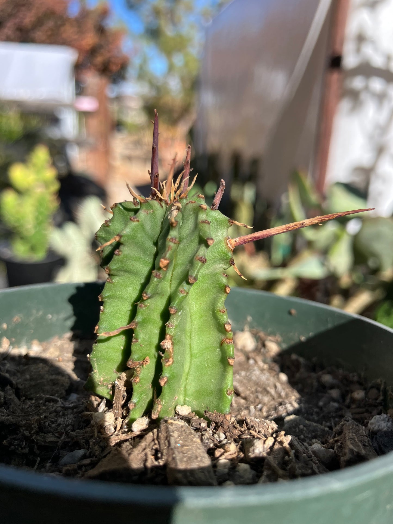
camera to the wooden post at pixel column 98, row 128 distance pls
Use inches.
95 in
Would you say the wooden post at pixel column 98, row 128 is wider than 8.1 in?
no
